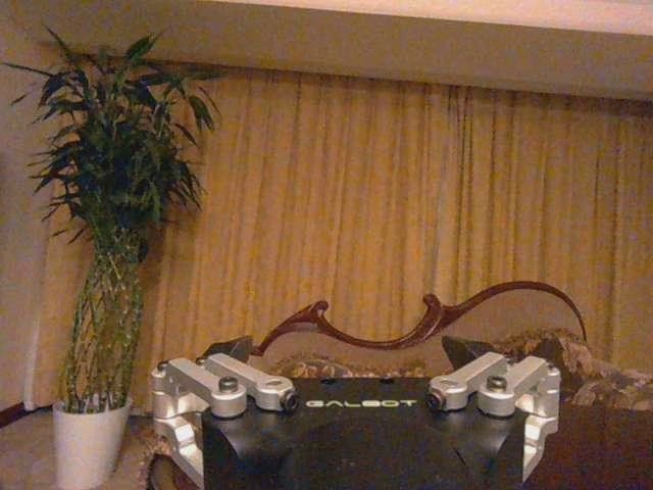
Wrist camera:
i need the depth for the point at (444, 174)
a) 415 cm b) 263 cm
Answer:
b
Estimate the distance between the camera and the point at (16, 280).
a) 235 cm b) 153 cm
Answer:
a
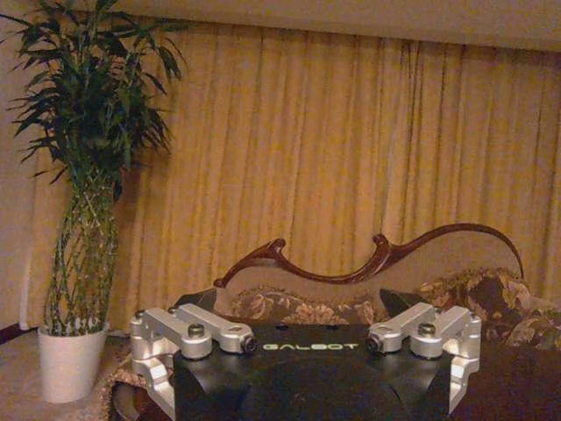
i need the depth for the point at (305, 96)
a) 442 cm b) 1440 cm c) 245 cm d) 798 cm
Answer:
c
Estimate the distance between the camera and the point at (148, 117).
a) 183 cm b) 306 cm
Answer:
a
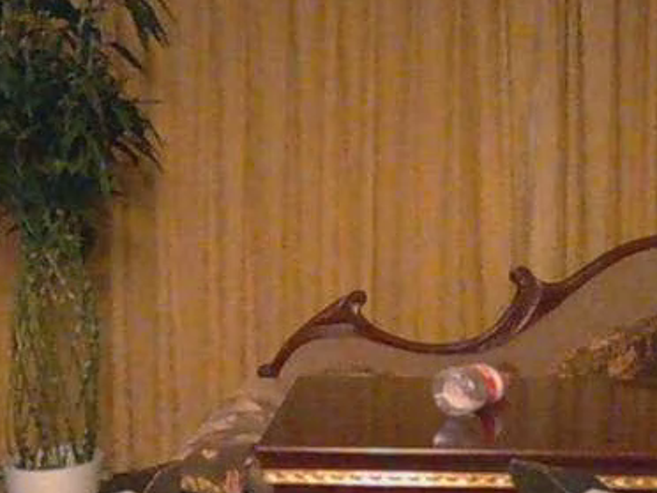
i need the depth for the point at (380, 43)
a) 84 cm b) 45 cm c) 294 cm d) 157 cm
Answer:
c
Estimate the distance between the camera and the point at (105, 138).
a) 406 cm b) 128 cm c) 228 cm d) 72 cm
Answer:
c
